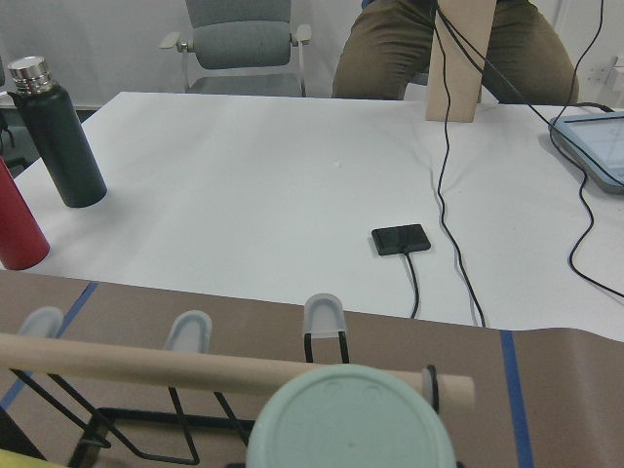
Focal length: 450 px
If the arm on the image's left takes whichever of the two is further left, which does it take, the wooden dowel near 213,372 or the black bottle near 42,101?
The black bottle

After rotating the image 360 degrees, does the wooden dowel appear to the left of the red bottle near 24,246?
No

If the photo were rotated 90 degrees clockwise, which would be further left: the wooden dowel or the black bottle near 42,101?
The wooden dowel

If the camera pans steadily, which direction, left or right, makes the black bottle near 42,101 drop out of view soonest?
Right

